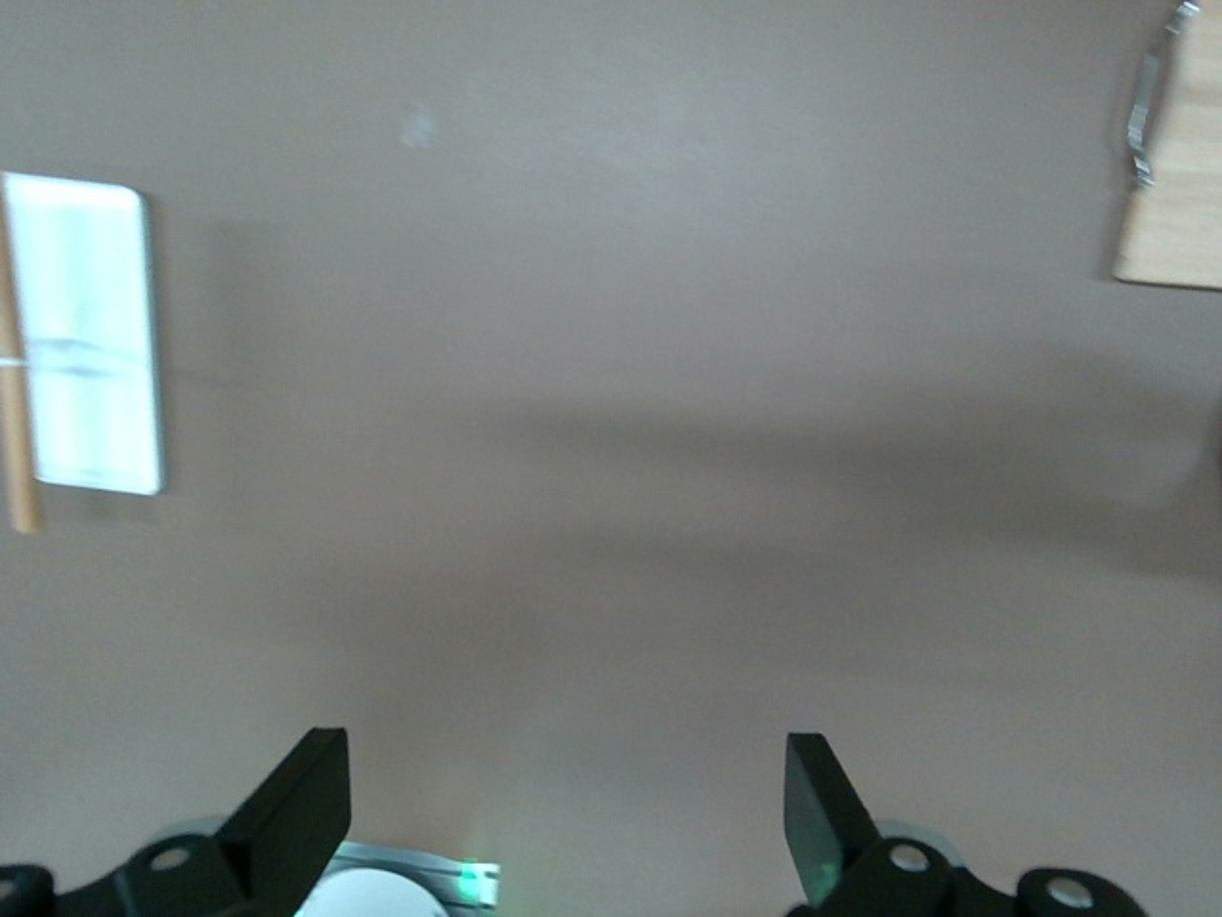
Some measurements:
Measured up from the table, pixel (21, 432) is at 4.2 in.
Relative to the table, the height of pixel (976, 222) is 0.0 in.
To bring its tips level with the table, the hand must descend 17.0 in.
